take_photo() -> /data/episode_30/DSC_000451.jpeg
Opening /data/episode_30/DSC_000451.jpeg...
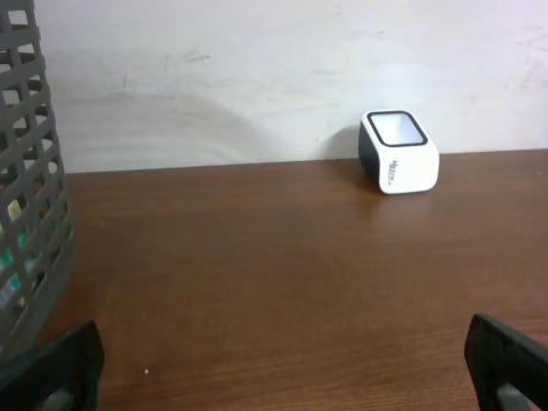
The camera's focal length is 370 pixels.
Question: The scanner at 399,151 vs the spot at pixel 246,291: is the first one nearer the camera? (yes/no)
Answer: no

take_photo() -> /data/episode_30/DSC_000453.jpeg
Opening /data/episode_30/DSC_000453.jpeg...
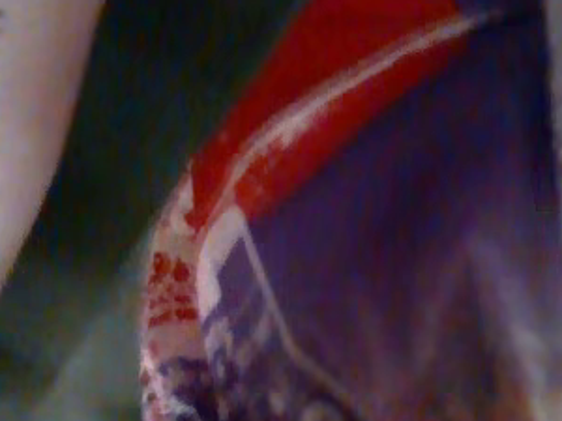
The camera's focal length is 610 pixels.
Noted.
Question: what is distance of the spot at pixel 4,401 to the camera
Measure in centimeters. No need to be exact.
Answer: approximately 9 centimeters

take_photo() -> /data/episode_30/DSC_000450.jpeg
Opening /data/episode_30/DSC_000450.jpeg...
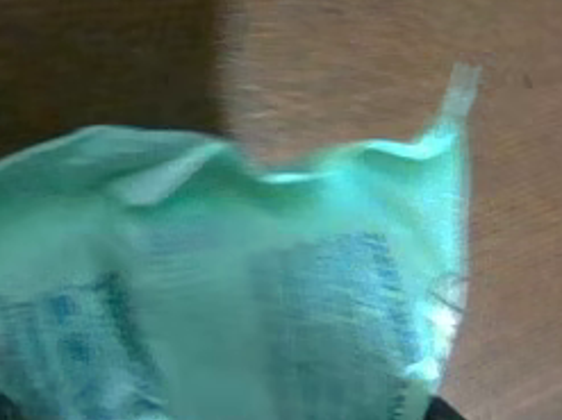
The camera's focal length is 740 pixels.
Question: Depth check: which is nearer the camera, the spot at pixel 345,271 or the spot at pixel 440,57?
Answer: the spot at pixel 345,271

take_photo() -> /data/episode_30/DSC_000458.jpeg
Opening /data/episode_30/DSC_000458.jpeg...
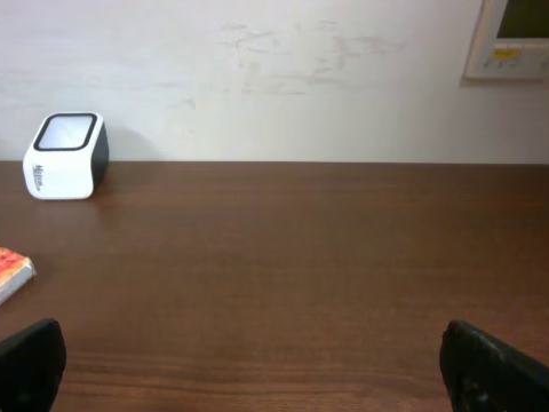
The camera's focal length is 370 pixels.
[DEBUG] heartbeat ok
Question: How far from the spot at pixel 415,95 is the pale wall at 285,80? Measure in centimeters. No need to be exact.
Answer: approximately 21 centimeters

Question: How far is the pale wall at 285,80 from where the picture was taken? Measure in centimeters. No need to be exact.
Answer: approximately 57 centimeters

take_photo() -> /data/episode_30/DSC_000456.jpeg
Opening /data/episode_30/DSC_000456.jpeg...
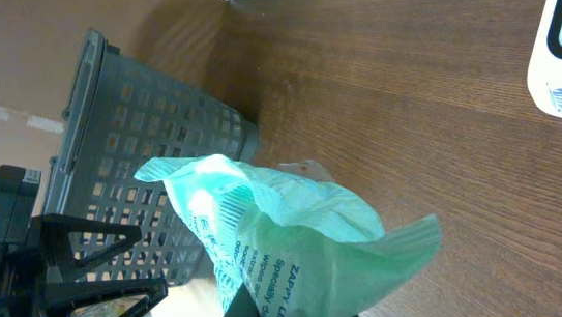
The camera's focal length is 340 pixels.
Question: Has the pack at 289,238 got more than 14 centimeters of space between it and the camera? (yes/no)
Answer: no

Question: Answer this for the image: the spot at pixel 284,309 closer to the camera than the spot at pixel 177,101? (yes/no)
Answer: yes

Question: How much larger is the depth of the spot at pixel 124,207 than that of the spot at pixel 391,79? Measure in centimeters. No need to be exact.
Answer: approximately 8 centimeters

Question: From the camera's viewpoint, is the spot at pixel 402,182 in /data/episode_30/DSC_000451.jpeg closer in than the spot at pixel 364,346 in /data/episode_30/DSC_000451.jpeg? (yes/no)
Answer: no

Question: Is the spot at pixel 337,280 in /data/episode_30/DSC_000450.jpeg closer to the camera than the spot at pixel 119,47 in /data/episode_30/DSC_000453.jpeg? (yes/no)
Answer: no

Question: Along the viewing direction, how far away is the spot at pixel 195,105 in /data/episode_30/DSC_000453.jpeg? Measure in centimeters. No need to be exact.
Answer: approximately 8 centimeters

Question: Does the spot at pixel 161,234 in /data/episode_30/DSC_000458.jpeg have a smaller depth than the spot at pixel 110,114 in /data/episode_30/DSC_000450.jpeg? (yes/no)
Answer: no

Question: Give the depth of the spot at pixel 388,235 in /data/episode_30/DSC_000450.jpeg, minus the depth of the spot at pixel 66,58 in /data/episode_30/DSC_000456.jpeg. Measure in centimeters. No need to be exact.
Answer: -69 centimeters

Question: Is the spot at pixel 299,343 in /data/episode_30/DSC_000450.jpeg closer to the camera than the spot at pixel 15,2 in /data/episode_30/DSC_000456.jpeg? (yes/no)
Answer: yes

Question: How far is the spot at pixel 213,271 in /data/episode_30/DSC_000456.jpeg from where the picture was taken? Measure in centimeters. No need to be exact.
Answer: approximately 65 centimeters

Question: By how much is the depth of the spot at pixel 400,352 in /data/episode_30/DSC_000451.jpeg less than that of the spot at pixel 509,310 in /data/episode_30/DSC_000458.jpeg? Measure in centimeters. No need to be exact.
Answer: 6 centimeters

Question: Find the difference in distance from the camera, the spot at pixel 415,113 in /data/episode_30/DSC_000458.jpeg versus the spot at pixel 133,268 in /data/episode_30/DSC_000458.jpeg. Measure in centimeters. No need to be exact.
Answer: approximately 23 centimeters

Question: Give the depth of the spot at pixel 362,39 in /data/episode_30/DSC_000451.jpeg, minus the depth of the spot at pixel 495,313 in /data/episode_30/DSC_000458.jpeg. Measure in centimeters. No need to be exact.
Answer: 21 centimeters

